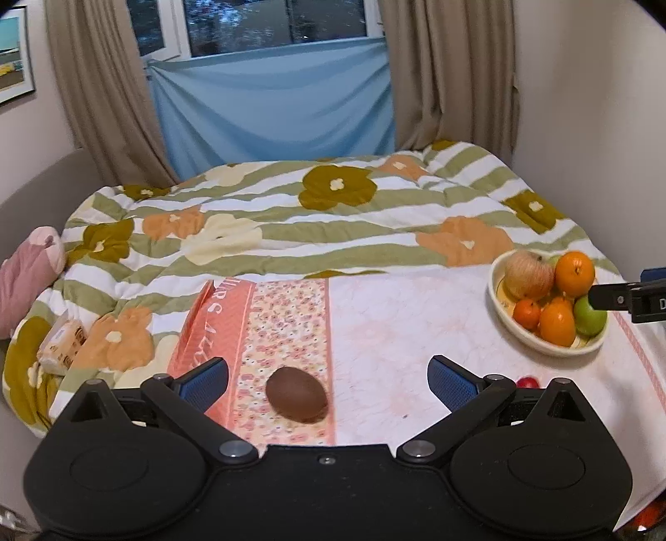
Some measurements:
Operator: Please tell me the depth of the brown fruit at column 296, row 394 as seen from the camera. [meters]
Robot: As far as I can tell, the brown fruit at column 296, row 394 is 0.286 m from the camera.
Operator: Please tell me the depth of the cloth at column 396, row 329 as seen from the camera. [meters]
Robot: As far as I can tell, the cloth at column 396, row 329 is 0.372 m from the camera.
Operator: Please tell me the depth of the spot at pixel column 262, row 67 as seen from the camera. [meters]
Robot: As far as I can tell, the spot at pixel column 262, row 67 is 1.153 m from the camera.
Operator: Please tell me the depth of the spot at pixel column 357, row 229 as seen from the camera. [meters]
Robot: As far as I can tell, the spot at pixel column 357, row 229 is 0.852 m from the camera.
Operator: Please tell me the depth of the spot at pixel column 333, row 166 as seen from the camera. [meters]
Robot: As far as I can tell, the spot at pixel column 333, row 166 is 1.053 m from the camera.
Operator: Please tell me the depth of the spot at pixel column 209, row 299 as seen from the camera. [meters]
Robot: As far as I can tell, the spot at pixel column 209, row 299 is 0.427 m from the camera.
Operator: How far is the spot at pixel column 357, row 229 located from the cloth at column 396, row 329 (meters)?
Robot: distance from the spot at pixel column 357, row 229 to the cloth at column 396, row 329 is roughly 0.525 m
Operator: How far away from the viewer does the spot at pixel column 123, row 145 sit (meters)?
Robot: Seen from the camera, the spot at pixel column 123, row 145 lies at a depth of 1.140 m.
